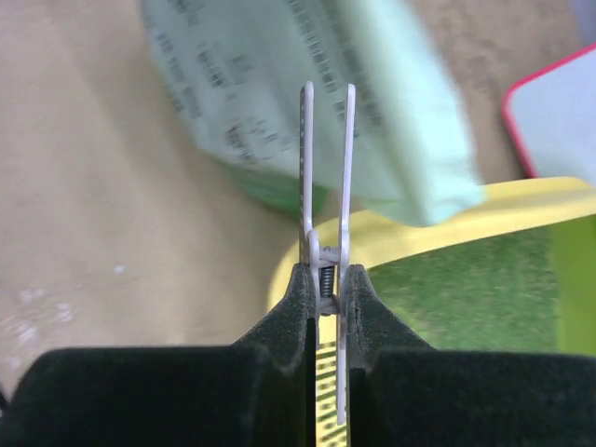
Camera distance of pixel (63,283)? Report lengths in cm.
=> The camera is 29.9 cm from pixel (63,283).
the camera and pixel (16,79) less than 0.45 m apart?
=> yep
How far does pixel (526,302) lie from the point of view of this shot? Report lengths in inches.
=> I'd estimate 16.8 in.
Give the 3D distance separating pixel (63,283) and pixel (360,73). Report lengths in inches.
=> The distance is about 9.9 in.
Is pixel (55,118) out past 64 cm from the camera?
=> nope
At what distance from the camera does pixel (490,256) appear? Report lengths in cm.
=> Looks like 41.6 cm.
